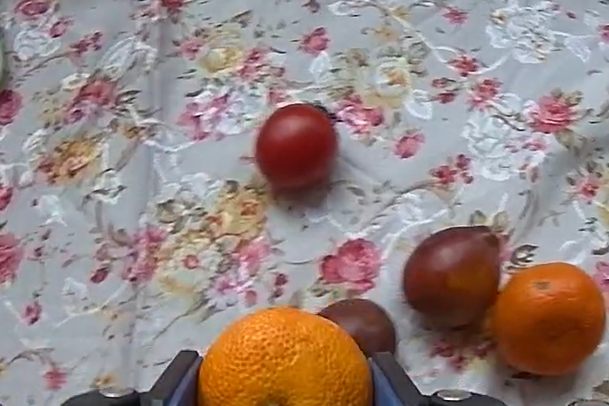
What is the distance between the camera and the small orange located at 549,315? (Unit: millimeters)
197 mm

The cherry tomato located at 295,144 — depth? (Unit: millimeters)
242 mm

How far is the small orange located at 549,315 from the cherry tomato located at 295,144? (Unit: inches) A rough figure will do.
4 in

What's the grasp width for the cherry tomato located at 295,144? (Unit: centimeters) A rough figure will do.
3 cm

